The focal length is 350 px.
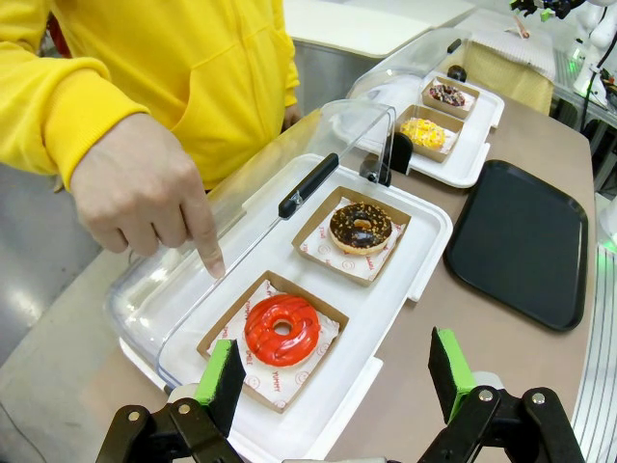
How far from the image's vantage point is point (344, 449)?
34.6cm

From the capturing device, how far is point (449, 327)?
44.2 centimetres

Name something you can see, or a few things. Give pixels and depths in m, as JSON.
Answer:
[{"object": "red donut", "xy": [281, 329], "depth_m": 0.423}]

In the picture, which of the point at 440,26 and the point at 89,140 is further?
the point at 440,26

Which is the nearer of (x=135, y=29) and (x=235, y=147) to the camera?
(x=135, y=29)

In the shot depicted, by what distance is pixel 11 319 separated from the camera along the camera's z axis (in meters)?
1.40

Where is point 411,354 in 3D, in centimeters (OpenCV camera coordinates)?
(13.2, 15.1, 42.0)

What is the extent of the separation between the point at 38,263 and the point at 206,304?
1.88 meters

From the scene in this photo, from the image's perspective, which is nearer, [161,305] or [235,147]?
[161,305]

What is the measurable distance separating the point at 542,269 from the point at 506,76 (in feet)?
2.99

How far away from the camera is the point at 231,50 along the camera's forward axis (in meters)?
0.47

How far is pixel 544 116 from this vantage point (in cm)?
82.6

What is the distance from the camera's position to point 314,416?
0.37 metres

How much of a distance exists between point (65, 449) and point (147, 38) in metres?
1.52

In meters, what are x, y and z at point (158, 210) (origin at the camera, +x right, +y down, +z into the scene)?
(-0.102, -0.018, 0.222)

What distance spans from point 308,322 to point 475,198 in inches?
15.96

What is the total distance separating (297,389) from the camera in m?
0.39

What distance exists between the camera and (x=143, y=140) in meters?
0.22
